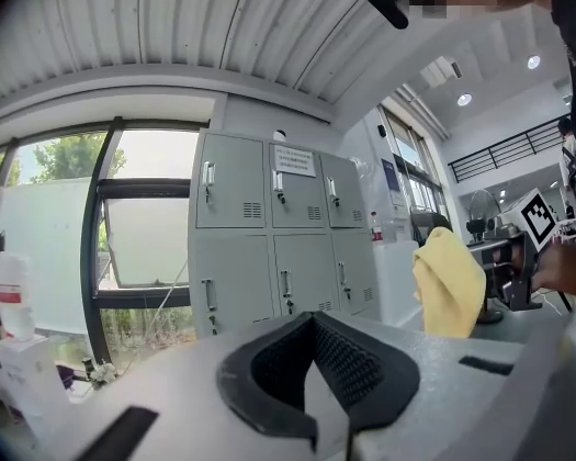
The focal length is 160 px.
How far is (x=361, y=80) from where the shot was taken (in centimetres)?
122.2

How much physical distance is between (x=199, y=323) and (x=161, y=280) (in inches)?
37.38

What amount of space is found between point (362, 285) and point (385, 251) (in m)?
0.248

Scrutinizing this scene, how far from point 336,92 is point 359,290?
1963 mm

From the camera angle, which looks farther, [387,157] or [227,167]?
[387,157]

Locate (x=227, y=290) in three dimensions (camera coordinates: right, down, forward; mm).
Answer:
(-217, 211, 564)

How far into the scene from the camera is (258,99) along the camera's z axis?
4.484 ft

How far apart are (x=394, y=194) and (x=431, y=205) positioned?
2477 mm

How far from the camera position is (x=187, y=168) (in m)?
1.342

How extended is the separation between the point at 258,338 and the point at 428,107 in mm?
6595

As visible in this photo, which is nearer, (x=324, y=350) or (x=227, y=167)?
(x=324, y=350)

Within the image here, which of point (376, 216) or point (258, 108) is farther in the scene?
point (258, 108)

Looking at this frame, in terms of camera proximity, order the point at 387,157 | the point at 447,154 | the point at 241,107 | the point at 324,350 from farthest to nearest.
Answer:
1. the point at 447,154
2. the point at 387,157
3. the point at 241,107
4. the point at 324,350

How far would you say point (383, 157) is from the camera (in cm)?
202.0

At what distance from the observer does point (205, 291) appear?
523 mm

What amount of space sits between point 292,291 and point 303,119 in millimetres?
1665

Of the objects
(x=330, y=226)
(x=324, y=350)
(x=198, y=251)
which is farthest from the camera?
(x=330, y=226)

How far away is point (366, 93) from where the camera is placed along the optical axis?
1219 millimetres

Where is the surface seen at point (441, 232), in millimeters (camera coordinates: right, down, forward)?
(207, 2, 171)

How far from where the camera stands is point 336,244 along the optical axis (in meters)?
0.798

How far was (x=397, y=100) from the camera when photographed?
125.89 inches

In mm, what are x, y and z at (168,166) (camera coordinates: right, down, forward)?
(-1068, -560, 1279)

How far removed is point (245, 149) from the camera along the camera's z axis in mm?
709
